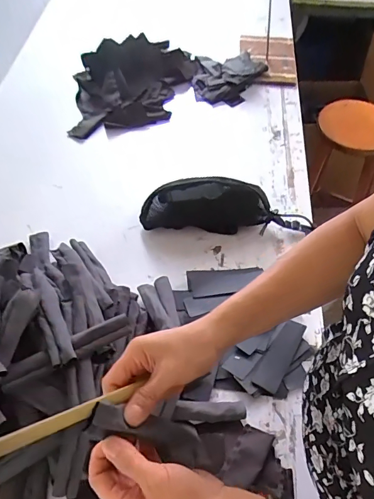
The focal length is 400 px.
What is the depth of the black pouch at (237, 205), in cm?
85.9
